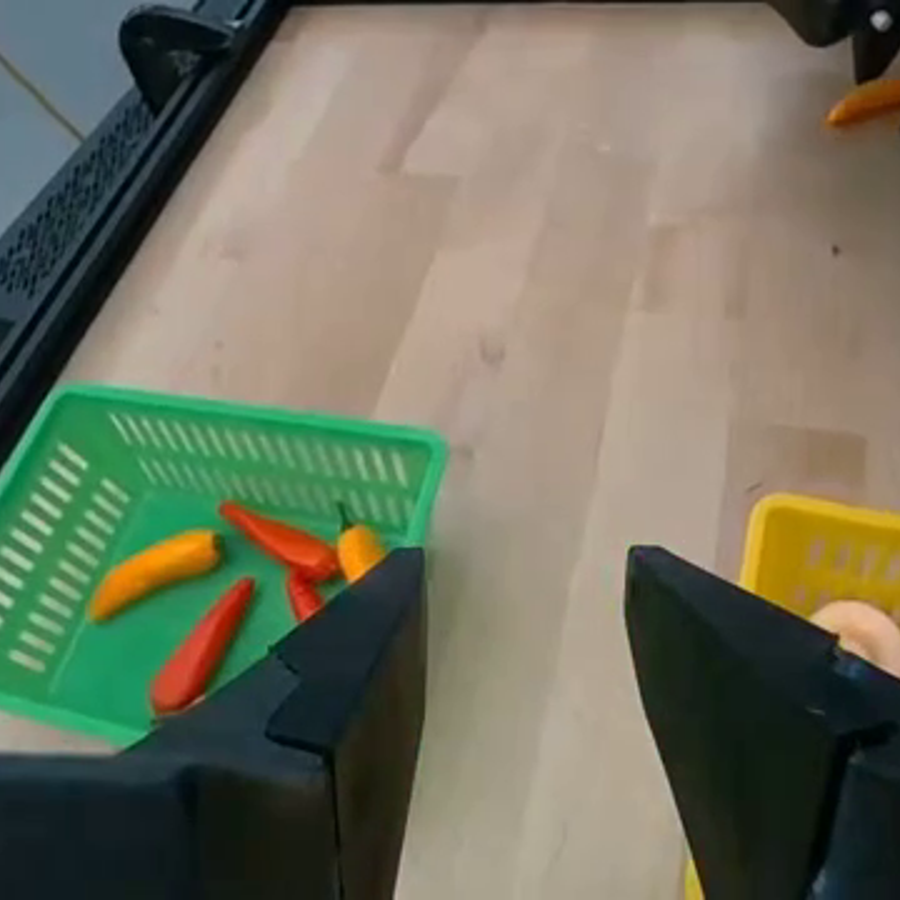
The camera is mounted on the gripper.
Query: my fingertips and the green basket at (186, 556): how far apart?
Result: 21.5 centimeters, roughly.
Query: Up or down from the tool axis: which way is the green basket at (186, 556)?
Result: Move the gripper down.
